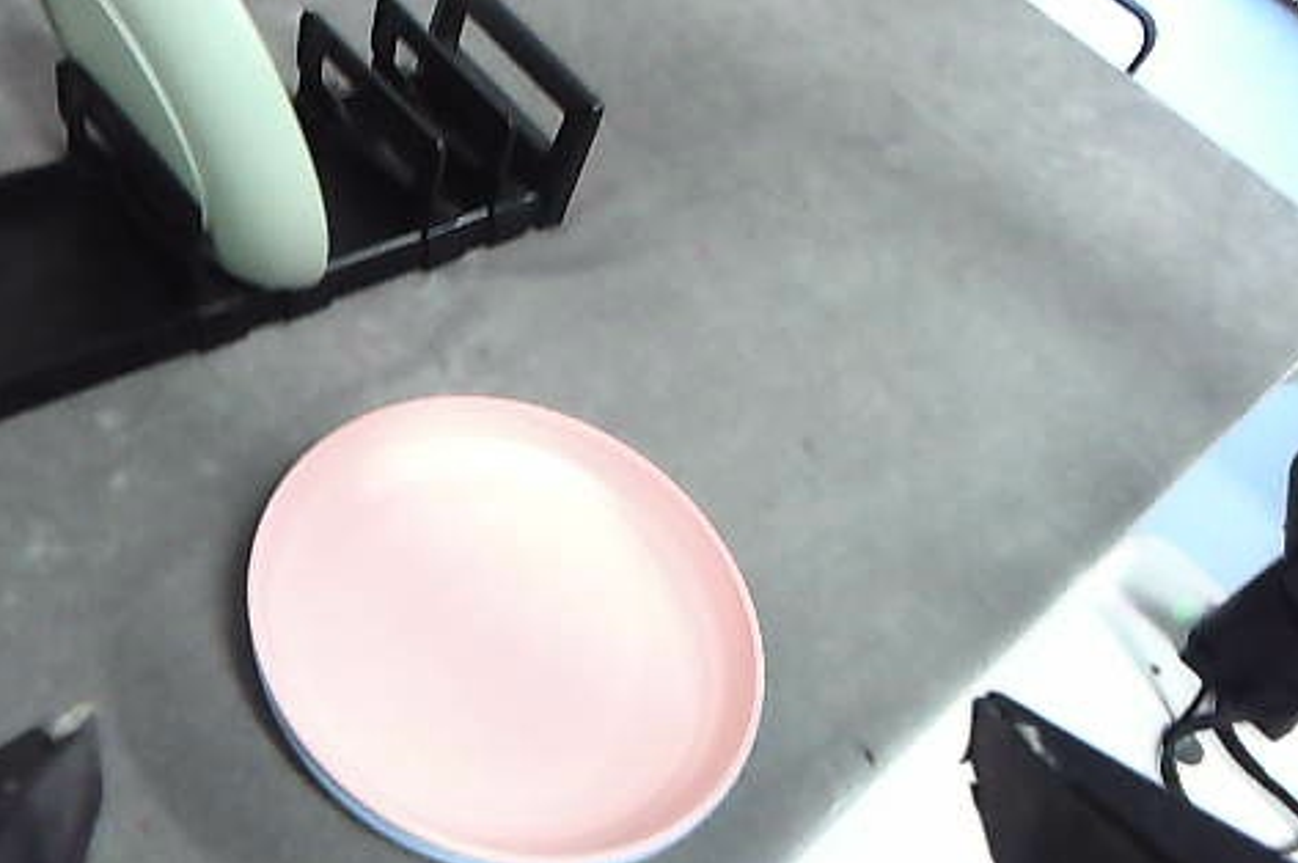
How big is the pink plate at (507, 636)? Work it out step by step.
Real size ≈ 19.9 cm
Opposite edges: (313, 447), (692, 826)
Apparent size = √((692 - 313)² + (826 - 447)²) = 536 px
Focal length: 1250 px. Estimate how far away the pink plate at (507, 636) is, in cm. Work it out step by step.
Depth = focal length · real size / apparent size = 1250 · 19.9 / 536 = 46.4 cm
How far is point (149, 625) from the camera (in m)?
0.461
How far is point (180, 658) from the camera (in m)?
0.456
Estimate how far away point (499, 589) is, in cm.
49.9
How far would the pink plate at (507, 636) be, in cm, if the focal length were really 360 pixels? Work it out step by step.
Depth = focal length · real size / apparent size = 360 · 19.9 / 536 = 13.4 cm
